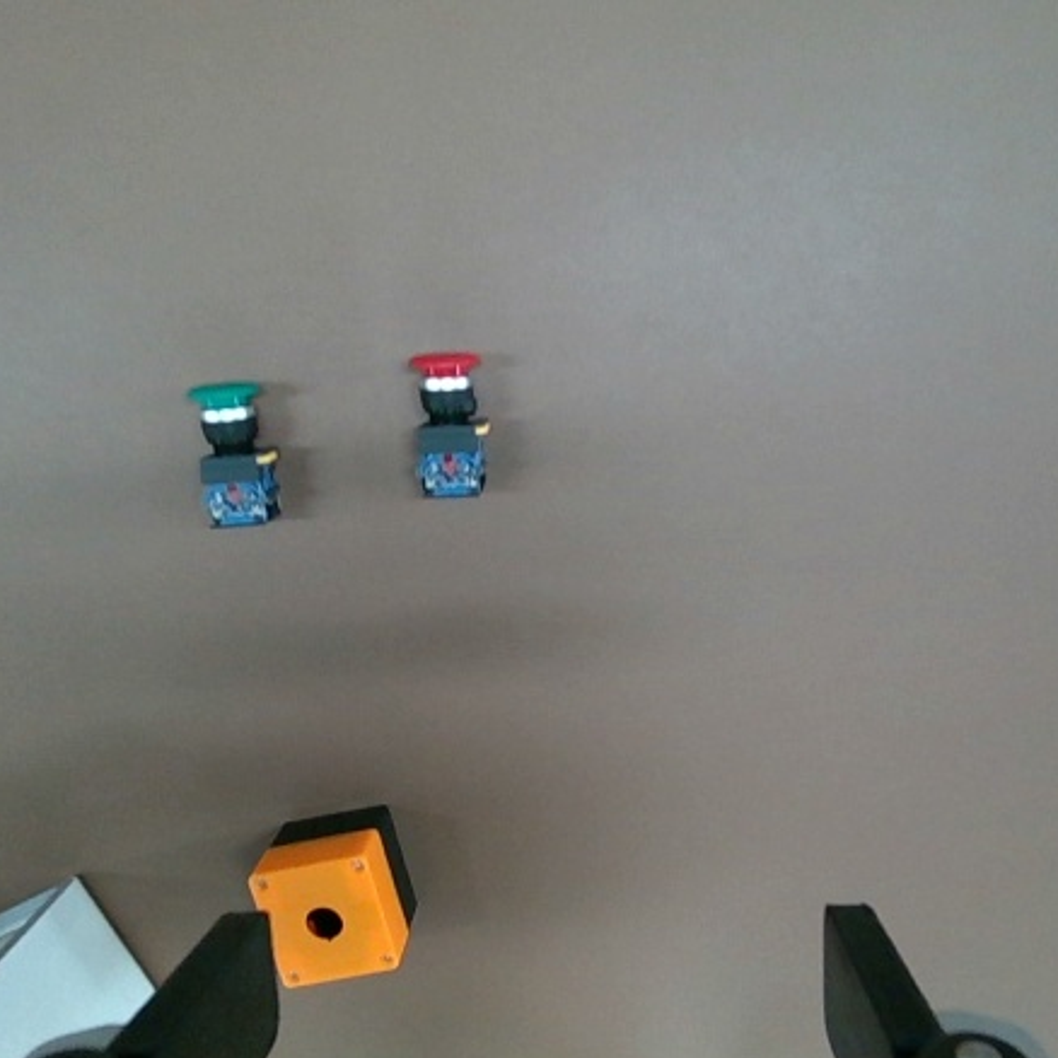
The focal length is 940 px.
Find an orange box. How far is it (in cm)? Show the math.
Pixel: (329, 882)
Opposite edges: (317, 817), (348, 975)
Apparent size = √((348 - 317)² + (975 - 817)²) = 161 px
Physical size ≈ 9.8 cm
Depth = focal length × physical size / apparent size = 940 × 9.8 / 161 = 57.2 cm
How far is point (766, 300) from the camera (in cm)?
52.4
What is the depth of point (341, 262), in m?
0.517
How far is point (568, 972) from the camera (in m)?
0.631
